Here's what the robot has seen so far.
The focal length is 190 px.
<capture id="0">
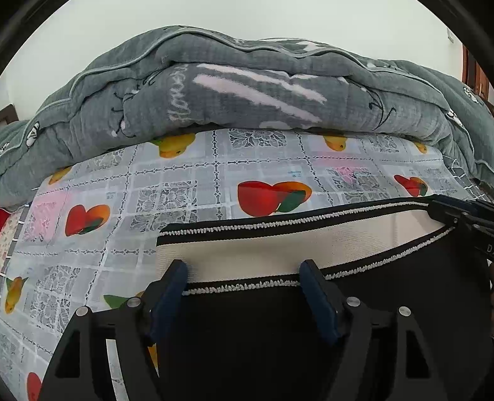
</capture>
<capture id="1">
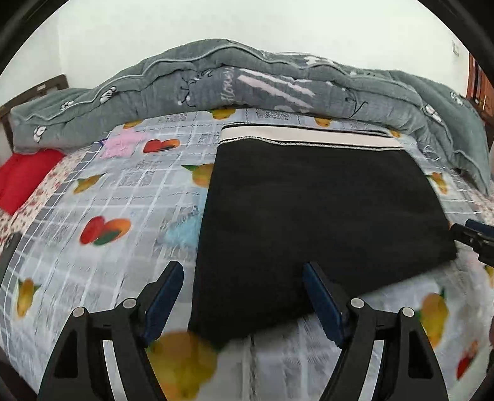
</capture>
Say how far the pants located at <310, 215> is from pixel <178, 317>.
Roughly 14.4 centimetres.
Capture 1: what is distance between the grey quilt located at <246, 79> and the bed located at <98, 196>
Roughly 38.0 centimetres.
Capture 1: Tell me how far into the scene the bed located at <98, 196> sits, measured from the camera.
Roughly 24.1 centimetres.
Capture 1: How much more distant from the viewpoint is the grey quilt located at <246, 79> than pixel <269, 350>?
Roughly 27.2 centimetres.
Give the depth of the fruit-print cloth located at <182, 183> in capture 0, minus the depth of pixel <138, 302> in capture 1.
15.3 centimetres.
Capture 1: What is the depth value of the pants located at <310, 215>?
Roughly 17.2 centimetres.
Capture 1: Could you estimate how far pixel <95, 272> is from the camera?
Roughly 14.5 centimetres.
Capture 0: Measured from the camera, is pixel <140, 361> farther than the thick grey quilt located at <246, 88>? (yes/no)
No.
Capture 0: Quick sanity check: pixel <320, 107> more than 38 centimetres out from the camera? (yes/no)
No.
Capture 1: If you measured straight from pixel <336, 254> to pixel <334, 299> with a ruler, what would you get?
Roughly 7.5 centimetres.
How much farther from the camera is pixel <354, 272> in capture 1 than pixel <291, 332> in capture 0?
4.2 centimetres.
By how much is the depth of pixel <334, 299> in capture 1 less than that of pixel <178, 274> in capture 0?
2.1 centimetres.
